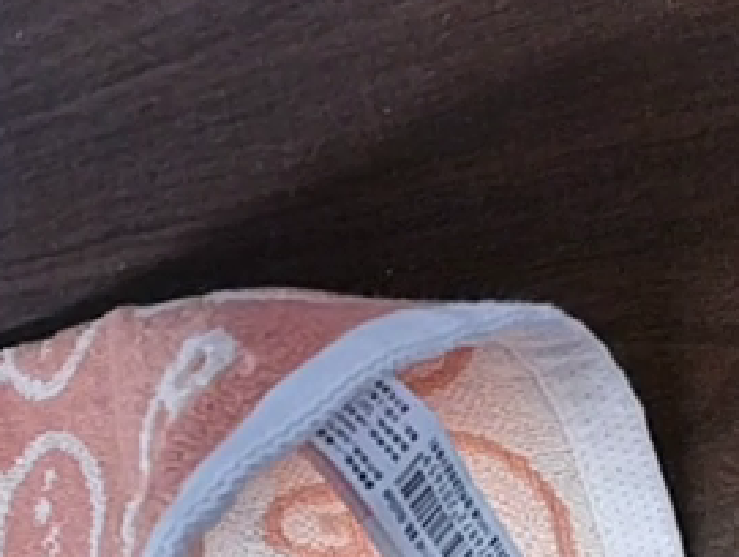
Input: Find the depth of the point at (587, 279). Give it in centimeters. Leave out the unit.
Output: 18.2
Input: please estimate depth for the point at (726, 531)
Give it in centimeters. Leave out the unit.
Output: 16.8
Input: How far back from the lens is the point at (134, 206) in centimeters? Leave out the unit.
Output: 22.3
